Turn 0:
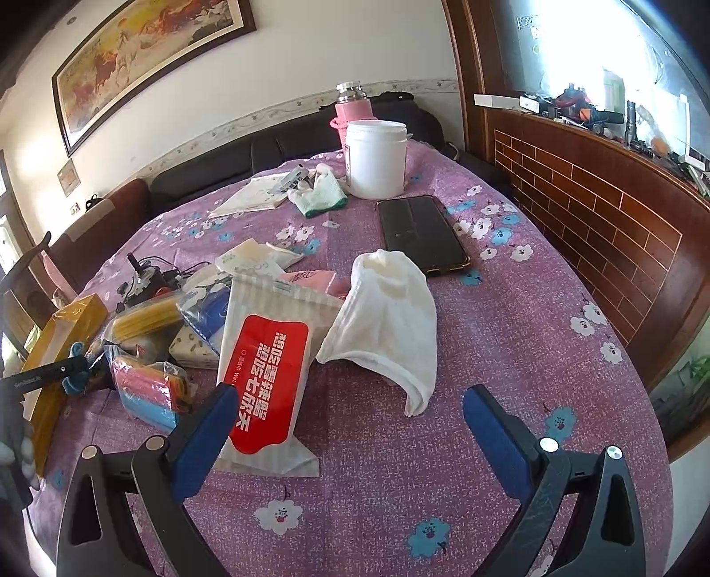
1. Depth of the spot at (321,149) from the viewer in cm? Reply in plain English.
Its depth is about 131.1 cm.
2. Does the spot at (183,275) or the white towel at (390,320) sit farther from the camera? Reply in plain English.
Farther: the spot at (183,275)
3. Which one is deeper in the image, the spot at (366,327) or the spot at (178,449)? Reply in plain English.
The spot at (366,327) is further away.
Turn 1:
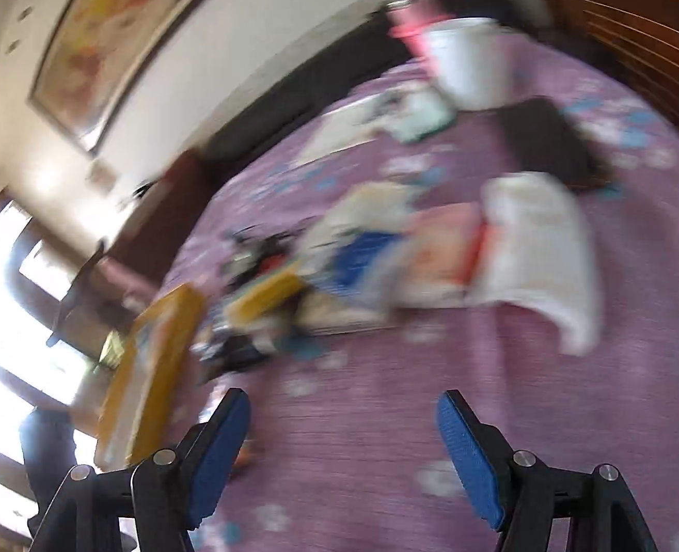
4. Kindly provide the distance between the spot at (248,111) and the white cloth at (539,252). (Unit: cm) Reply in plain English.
Roughly 180.8 cm.
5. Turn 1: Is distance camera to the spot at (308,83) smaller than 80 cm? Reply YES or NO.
NO
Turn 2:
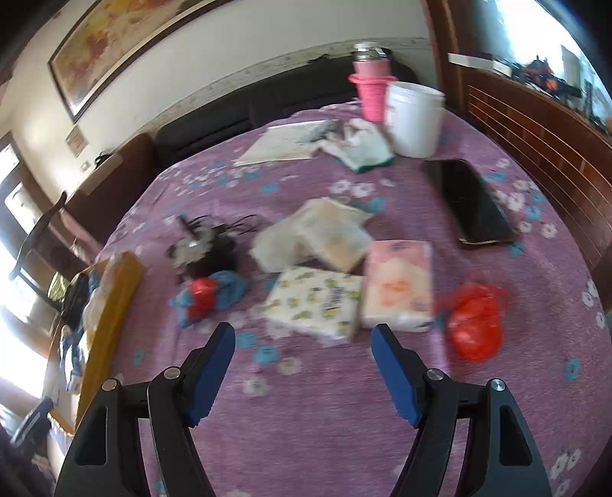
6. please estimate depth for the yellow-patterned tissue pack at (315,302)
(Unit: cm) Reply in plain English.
It's about 18.1 cm away.
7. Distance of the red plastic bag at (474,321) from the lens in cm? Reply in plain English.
I'd estimate 12.7 cm.
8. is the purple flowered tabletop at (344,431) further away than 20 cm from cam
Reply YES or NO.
NO
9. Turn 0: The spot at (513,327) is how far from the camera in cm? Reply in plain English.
The camera is 17.2 cm from the spot at (513,327).
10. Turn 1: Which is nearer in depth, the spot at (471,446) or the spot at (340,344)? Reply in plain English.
The spot at (471,446), by the look of it.
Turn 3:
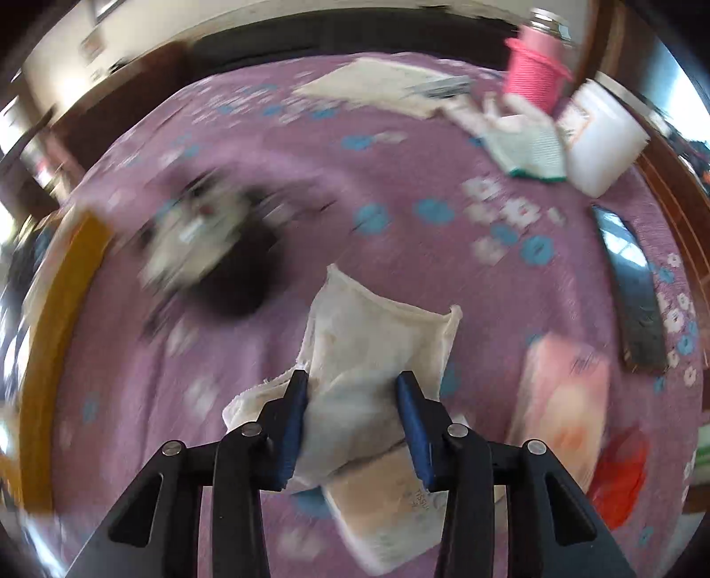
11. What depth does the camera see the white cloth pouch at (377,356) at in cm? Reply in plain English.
Maybe 10.9 cm.
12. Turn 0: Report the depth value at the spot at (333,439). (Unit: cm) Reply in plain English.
Estimated at 14.4 cm.
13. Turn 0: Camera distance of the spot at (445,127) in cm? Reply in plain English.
141.8 cm or so.
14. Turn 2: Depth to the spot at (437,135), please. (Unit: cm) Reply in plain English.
26.5 cm or so.
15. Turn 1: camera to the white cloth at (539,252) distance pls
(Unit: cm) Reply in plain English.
14.3 cm, roughly.
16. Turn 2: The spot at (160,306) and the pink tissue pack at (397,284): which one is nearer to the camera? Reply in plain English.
Pretty sure it's the pink tissue pack at (397,284).
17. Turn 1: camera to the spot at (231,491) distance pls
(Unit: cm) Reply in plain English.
Estimated at 21.2 cm.
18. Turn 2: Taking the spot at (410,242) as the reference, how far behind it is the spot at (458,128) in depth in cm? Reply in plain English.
It's 8.5 cm farther away.
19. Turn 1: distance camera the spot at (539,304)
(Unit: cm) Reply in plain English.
Its depth is about 14.0 cm.
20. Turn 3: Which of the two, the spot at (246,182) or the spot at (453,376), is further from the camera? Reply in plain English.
The more distant is the spot at (246,182).
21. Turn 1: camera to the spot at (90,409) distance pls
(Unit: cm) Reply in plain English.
221.3 cm or so.
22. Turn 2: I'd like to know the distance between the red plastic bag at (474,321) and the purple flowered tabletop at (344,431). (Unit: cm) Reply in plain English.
My estimate is 11.9 cm.
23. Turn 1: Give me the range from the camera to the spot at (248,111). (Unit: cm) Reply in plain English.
Estimated at 157.0 cm.
